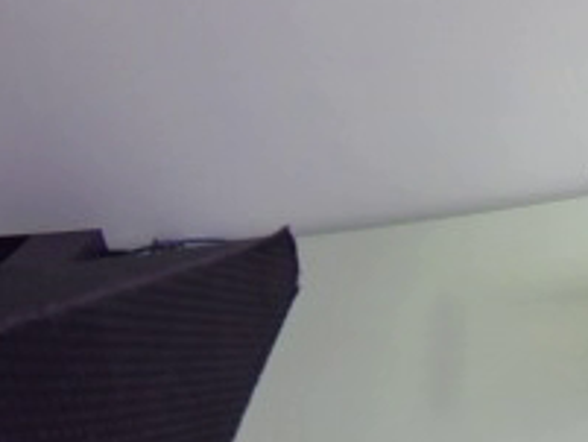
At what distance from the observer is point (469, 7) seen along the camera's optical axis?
2.456ft

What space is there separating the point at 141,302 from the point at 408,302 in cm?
64.8

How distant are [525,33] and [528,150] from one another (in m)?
0.155

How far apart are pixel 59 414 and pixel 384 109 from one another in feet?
2.607

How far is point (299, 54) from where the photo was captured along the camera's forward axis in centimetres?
82.2

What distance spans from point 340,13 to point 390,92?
4.63 inches

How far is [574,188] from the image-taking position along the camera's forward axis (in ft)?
2.690

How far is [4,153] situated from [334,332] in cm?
63.1

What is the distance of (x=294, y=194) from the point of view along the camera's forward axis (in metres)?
0.908

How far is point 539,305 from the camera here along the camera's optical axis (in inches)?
24.62

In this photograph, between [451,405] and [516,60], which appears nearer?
[451,405]

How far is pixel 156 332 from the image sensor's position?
0.076 m

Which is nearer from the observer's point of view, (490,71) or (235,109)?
(490,71)

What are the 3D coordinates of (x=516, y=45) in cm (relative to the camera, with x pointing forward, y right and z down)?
(75.5, 26.9, -21.4)

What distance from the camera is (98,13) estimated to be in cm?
86.1

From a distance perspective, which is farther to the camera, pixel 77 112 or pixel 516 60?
pixel 77 112

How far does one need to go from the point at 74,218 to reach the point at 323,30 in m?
0.498

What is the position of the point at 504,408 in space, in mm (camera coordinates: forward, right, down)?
(511, 161, 158)

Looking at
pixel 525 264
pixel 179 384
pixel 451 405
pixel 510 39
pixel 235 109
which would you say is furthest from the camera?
pixel 235 109

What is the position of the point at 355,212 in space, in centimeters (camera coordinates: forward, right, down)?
(90.0, 8.3, -1.2)

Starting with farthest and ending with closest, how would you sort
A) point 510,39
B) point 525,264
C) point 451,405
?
point 510,39, point 525,264, point 451,405

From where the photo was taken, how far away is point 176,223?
0.971 meters

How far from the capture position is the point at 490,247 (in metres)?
0.761
